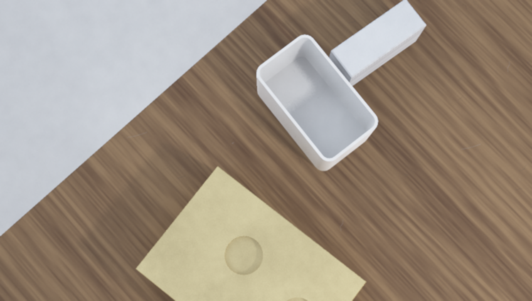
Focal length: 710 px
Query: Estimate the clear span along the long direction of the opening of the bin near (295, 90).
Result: ~10.2 cm
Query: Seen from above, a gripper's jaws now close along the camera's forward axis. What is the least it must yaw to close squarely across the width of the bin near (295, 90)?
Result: ~52 deg
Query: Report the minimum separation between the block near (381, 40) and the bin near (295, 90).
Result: ~0.8 cm
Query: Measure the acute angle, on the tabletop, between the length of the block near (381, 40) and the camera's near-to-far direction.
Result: ~54 deg
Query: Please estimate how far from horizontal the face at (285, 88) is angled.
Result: ~0 deg
